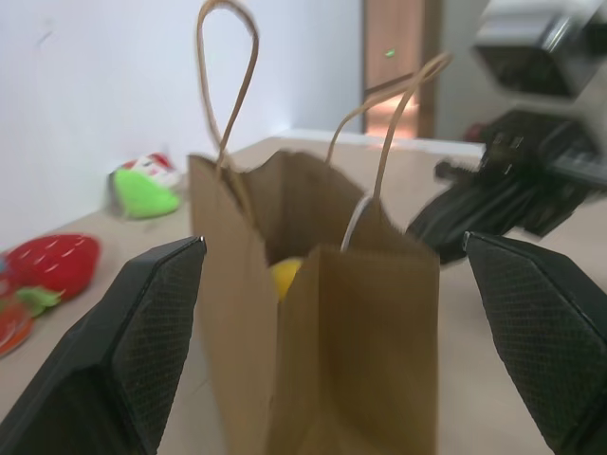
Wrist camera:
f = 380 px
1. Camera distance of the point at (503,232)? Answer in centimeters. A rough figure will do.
18 cm
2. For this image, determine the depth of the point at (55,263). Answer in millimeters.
348 mm
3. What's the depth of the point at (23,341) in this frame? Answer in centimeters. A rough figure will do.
33 cm
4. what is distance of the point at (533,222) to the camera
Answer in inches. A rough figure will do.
7 in
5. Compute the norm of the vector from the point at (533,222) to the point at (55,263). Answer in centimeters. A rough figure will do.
38 cm
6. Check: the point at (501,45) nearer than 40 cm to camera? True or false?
True
